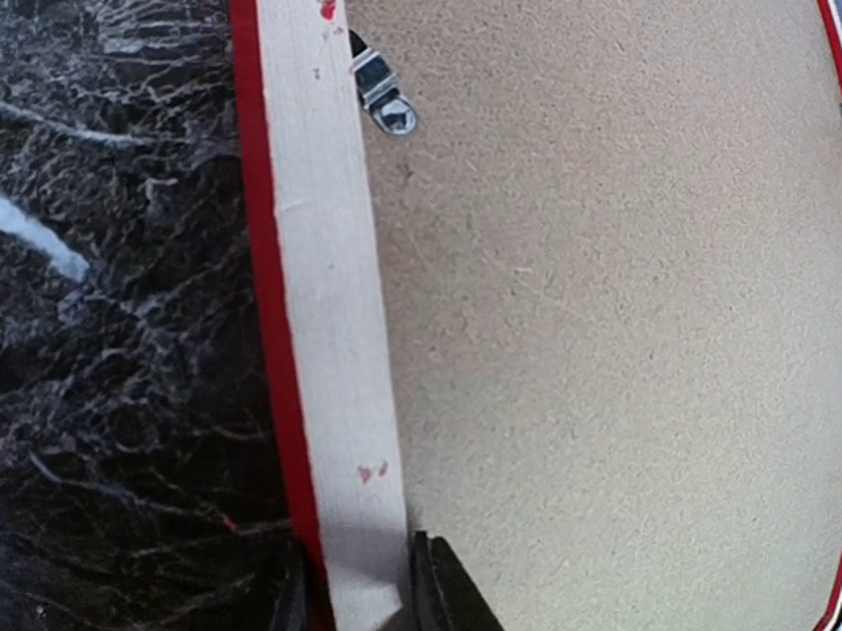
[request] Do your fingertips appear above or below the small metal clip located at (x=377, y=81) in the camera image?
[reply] below
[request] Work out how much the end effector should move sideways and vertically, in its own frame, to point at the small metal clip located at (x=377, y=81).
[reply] right 0.1 inches and up 3.2 inches
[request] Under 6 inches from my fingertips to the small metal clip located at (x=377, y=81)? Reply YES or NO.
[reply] YES
